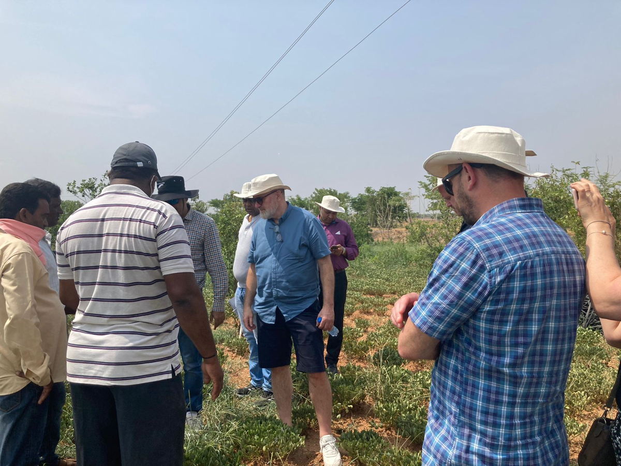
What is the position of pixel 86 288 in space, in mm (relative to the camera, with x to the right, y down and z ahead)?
(-1068, 262, 2098)

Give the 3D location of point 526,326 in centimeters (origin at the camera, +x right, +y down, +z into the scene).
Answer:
(71, 31, 146)

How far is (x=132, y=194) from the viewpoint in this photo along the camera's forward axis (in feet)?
7.10

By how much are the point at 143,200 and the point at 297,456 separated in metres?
2.42

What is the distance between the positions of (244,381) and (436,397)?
13.1ft

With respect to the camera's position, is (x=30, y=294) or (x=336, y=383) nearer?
(x=30, y=294)

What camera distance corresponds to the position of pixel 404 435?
3.56 m

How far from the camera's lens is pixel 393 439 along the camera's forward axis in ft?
12.0

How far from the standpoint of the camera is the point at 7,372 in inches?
100

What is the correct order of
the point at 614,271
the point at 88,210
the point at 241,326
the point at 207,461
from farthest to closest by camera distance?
the point at 241,326, the point at 207,461, the point at 88,210, the point at 614,271

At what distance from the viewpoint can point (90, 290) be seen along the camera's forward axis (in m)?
2.09

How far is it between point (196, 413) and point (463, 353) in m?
3.05

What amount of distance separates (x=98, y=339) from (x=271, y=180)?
6.49 feet

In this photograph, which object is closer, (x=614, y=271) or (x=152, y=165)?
(x=614, y=271)

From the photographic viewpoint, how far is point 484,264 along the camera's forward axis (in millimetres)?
1428

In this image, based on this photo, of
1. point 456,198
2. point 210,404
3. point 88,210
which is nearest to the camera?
point 456,198

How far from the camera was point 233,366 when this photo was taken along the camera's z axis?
5.73 m

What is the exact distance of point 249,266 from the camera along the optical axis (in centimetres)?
439

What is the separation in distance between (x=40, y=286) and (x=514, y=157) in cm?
268

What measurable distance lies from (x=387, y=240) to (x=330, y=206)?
25.5 m

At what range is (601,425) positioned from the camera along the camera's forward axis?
1.77m

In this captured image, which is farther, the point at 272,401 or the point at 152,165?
the point at 272,401

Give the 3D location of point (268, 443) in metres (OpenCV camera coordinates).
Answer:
(-0.32, 1.58, 3.29)
